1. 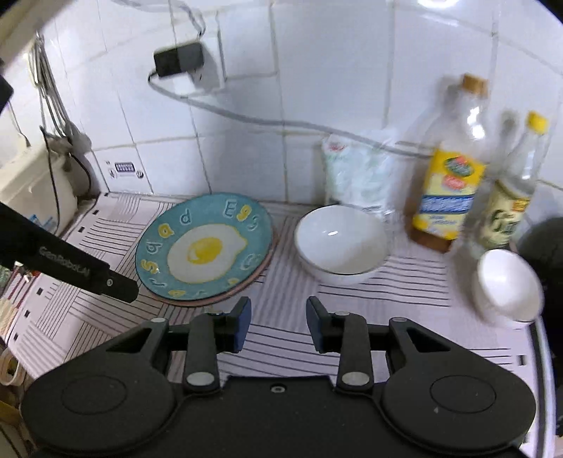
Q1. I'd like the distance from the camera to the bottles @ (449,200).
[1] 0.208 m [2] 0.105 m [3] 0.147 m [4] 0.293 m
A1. [4]

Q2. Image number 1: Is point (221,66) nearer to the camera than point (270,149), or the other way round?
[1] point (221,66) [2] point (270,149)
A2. [1]

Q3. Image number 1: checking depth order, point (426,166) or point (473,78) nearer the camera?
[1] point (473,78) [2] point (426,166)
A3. [1]

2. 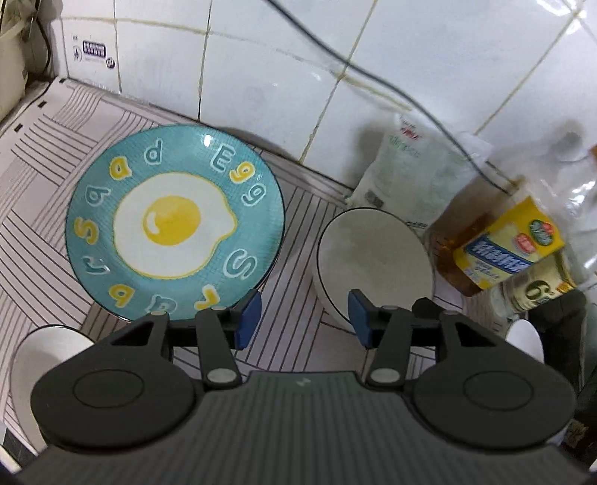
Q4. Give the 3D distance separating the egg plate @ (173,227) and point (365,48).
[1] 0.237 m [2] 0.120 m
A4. [1]

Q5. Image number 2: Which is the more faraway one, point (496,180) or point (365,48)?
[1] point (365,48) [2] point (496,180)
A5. [2]

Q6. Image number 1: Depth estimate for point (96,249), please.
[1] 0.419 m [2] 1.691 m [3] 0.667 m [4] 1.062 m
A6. [1]

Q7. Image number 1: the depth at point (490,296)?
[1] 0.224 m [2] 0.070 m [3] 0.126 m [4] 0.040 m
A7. [1]

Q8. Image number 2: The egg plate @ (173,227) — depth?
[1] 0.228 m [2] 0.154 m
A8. [1]

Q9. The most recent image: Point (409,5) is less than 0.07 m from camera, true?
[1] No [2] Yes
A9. [1]

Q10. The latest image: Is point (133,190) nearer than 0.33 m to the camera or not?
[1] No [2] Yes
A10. [2]

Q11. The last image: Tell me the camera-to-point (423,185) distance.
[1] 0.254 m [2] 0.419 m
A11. [1]

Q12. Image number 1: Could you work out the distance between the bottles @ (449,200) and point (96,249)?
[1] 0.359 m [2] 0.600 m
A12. [2]

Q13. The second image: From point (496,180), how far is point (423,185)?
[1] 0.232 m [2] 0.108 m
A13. [2]

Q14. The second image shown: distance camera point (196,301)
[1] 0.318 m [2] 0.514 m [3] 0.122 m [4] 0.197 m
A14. [4]

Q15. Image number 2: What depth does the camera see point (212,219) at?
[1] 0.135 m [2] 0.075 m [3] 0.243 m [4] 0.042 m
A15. [3]

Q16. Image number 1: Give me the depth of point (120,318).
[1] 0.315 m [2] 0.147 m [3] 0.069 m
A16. [1]

